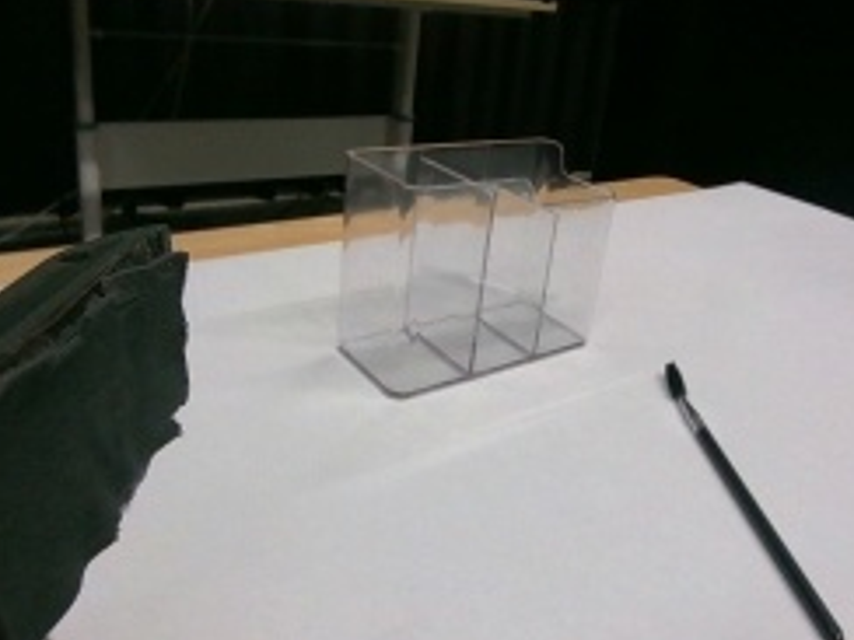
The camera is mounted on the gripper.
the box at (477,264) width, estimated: 134 millimeters.
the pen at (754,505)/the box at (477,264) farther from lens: The box.
